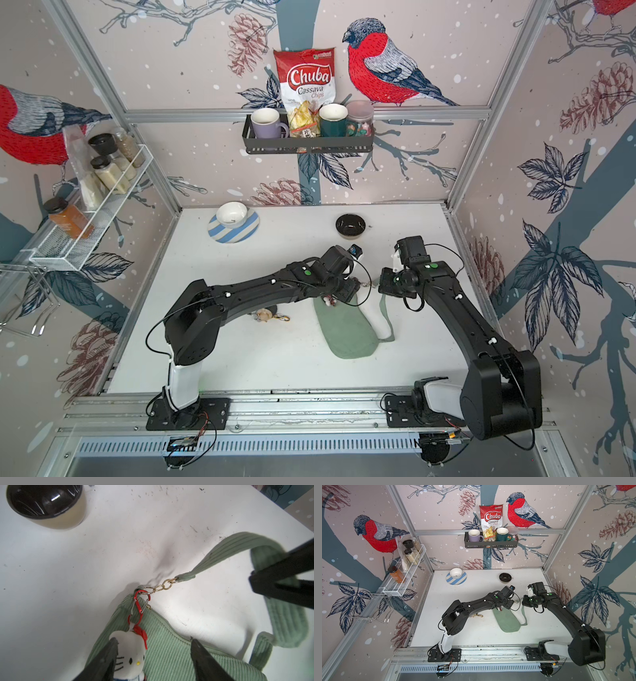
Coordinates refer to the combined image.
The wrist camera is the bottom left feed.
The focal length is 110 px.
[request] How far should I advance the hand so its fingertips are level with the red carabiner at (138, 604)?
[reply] Approximately 7.1 centimetres.
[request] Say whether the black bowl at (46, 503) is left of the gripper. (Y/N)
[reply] Y.
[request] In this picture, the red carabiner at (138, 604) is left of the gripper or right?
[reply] left
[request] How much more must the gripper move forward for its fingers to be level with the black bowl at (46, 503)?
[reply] 18.2 centimetres more.
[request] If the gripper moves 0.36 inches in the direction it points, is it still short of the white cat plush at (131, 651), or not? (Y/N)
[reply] Y.
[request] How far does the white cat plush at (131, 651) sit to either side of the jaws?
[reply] Should be 2.9 centimetres left.
